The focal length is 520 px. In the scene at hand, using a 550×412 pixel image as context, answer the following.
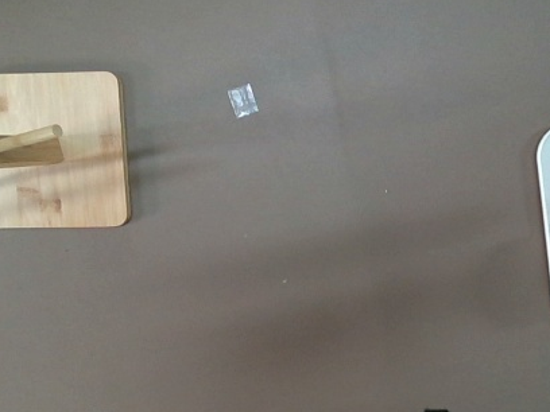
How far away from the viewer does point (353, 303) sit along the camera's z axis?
1.824 ft

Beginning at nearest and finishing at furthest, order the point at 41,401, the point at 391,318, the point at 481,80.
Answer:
the point at 481,80 → the point at 391,318 → the point at 41,401

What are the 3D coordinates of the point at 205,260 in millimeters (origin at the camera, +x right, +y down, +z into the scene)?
(-74, 59, 564)

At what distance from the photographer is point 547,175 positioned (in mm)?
523

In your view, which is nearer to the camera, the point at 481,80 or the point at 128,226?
the point at 481,80

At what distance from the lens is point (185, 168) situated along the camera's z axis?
0.56 meters

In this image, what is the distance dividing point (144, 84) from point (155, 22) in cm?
6.2

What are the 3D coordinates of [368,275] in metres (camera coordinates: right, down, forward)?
(0.101, 0.074, 0.551)

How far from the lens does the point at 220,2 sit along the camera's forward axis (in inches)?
20.99

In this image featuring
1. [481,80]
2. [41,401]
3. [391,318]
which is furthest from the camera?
[41,401]

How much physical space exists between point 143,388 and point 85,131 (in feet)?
0.94

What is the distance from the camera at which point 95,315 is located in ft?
1.91

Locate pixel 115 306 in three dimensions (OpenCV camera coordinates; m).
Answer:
(-0.174, 0.111, 0.579)

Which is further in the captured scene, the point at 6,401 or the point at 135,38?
the point at 6,401

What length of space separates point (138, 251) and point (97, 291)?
0.215ft

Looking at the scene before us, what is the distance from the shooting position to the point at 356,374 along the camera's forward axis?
1.851 ft

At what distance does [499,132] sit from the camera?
20.64 inches

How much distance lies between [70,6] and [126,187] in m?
0.19

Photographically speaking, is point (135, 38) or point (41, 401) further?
point (41, 401)

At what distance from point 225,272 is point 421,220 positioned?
0.706 ft

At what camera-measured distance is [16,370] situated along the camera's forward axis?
59.6 centimetres

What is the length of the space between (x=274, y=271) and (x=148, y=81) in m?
0.24

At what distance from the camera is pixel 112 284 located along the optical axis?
0.58 metres
